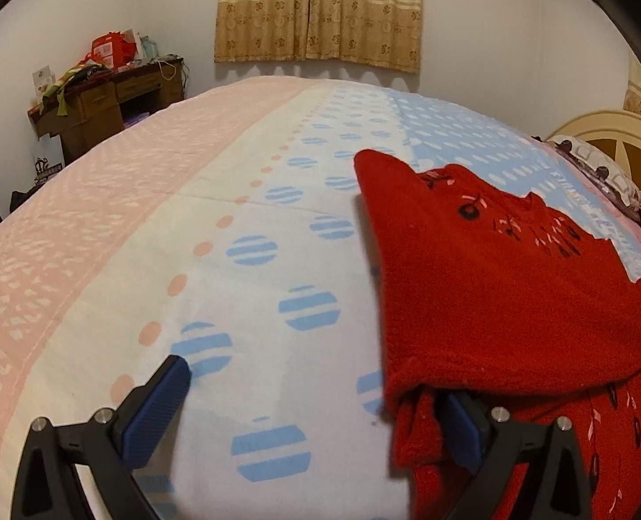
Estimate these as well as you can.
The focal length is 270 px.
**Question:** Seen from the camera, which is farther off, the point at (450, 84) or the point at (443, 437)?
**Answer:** the point at (450, 84)

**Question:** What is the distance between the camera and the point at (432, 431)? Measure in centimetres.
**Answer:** 7.8 cm

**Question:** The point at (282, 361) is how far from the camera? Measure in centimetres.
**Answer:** 11.3 cm

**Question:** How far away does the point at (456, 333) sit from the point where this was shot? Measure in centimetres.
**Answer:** 9.7 cm

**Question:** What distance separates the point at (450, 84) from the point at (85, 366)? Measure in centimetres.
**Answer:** 239.0 cm

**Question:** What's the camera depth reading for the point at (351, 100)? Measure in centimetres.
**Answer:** 57.5 cm

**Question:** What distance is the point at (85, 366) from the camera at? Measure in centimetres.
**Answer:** 8.8 cm

